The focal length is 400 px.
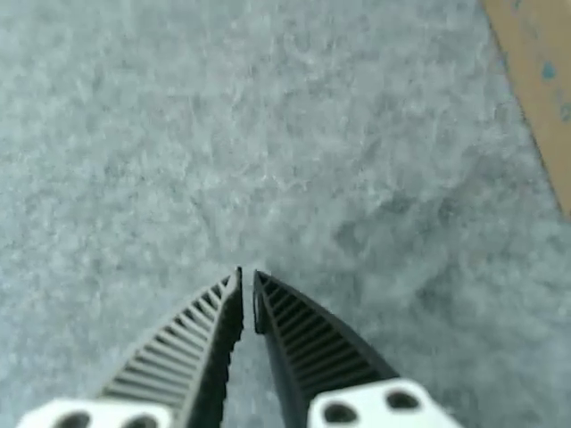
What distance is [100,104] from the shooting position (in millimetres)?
198

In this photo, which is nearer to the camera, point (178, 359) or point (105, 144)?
point (178, 359)

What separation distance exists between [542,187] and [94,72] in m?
0.216

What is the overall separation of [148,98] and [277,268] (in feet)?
0.348

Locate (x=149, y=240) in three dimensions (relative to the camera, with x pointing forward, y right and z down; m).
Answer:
(0.171, -0.058, 0.010)

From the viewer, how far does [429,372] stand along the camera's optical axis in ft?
0.480

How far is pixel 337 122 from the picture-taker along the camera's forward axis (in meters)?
0.184

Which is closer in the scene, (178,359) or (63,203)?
(178,359)

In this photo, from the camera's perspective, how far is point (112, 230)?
0.573 ft

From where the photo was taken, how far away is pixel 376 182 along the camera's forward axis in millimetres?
172

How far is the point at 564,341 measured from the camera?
14.6cm

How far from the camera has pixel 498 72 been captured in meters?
0.188

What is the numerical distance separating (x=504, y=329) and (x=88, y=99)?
21.0 centimetres

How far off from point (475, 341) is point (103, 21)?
0.235 metres

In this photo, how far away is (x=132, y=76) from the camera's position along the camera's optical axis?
202 millimetres

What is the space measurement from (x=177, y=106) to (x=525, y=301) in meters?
0.171

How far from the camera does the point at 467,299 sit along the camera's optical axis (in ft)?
0.505

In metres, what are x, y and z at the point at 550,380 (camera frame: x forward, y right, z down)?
(0.142, 0.094, 0.058)

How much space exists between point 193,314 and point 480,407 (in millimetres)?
108

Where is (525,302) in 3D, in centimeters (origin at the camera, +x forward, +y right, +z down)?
(15.2, 9.0, 3.2)
